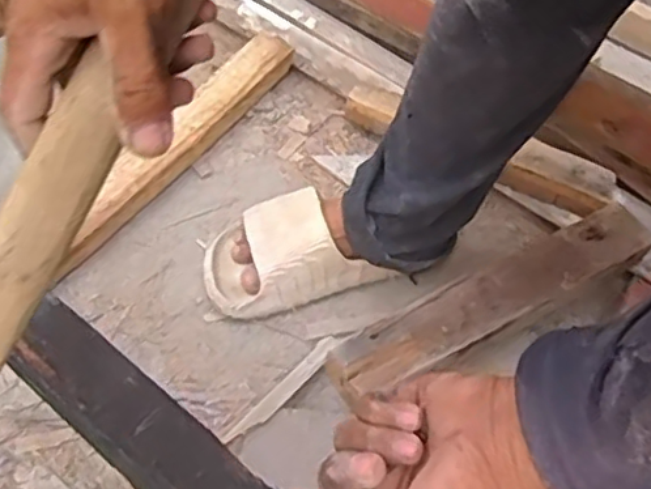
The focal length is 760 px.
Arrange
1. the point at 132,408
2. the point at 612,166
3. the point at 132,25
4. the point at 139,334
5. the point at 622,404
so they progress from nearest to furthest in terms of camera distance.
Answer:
the point at 132,25
the point at 622,404
the point at 132,408
the point at 139,334
the point at 612,166

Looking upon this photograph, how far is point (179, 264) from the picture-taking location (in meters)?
0.87

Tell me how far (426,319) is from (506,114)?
0.748 feet

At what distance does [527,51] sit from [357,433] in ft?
1.23

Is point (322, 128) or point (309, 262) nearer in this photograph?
point (309, 262)

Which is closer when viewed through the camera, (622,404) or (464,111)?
(622,404)

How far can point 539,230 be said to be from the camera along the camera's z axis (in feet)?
3.21

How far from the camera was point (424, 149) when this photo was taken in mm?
735

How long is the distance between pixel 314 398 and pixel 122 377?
1.074ft

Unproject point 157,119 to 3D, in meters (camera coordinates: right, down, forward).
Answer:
(-0.073, -0.054, 0.321)

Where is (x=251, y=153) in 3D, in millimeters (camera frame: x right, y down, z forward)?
(-96, -118, 971)

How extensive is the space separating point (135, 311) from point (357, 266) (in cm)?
25.0

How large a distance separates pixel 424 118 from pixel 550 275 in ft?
0.85

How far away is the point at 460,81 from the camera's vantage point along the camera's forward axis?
2.205ft

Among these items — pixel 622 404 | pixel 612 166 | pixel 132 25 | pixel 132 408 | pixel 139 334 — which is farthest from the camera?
pixel 612 166

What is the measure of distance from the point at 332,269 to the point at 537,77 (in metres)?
0.30

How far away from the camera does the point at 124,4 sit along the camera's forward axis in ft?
0.97

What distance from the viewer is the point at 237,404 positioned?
0.77m

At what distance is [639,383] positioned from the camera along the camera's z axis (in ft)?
1.07

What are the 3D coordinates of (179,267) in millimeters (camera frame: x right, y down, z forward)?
(-170, 26, 870)

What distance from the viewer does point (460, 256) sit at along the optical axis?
3.183 feet

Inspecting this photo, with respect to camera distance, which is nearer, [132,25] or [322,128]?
[132,25]

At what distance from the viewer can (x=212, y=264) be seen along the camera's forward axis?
2.755ft
